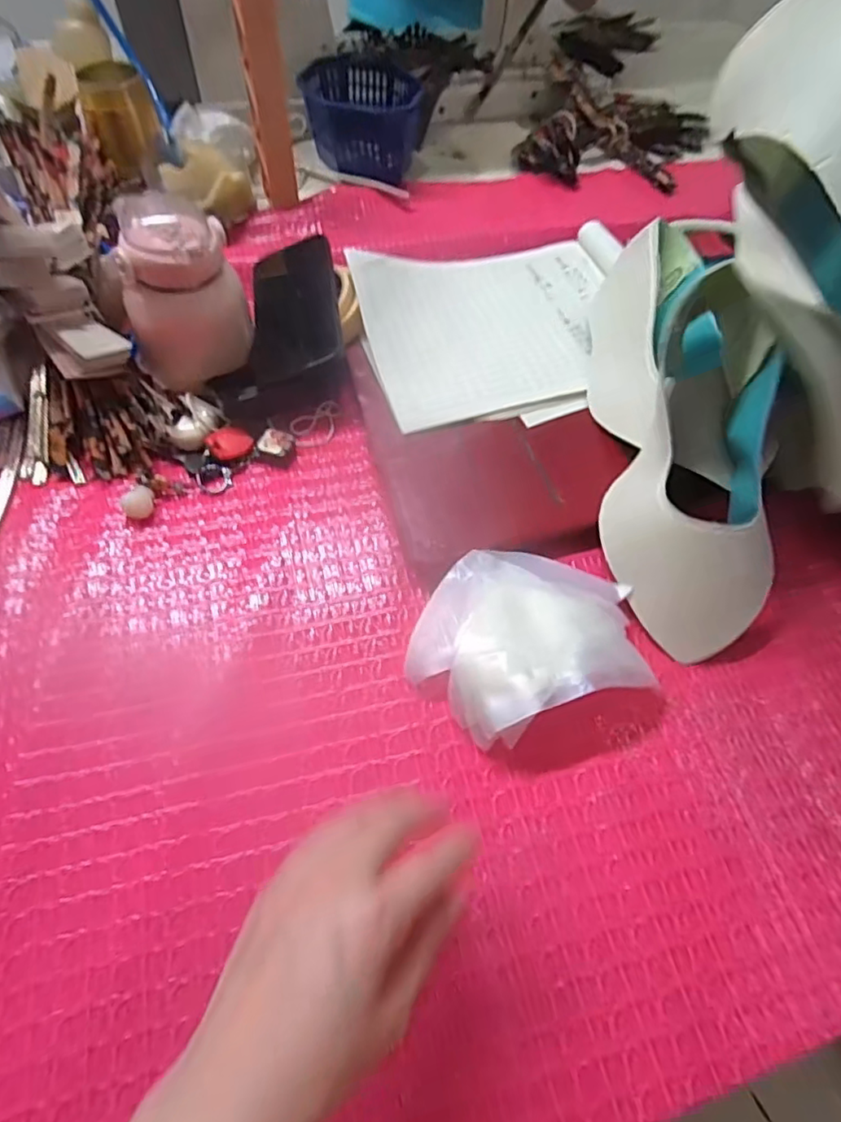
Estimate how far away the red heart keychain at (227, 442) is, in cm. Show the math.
Edge pixels: (205, 444), (254, 444)
Physical size ≈ 3.9 cm
Size in pixels = 254 − 205 = 49 px
Focal length ≈ 600 px
Distance = focal length × physical size / size in pixels = 600 × 3.9 / 49 = 47.8 cm
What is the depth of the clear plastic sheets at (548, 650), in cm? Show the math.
Edge pixels: (405, 671), (652, 671)
Physical size ≈ 16.3 cm
Size in pixels = 652 − 405 = 247 px
Distance = focal length × physical size / size in pixels = 600 × 16.3 / 247 = 39.6 cm
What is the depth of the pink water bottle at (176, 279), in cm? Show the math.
Edge pixels: (138, 194), (198, 392)
Physical size ≈ 16.3 cm
Size in pixels = √((198 − 138)² + (392 − 194)²) = 207 px
Distance = focal length × physical size / size in pixels = 600 × 16.3 / 207 = 47.2 cm
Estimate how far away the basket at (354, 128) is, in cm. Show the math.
Edge pixels: (361, 53), (361, 178)
Physical size ≈ 13.7 cm
Size in pixels = 178 − 53 = 125 px
Distance = focal length × physical size / size in pixels = 600 × 13.7 / 125 = 65.8 cm
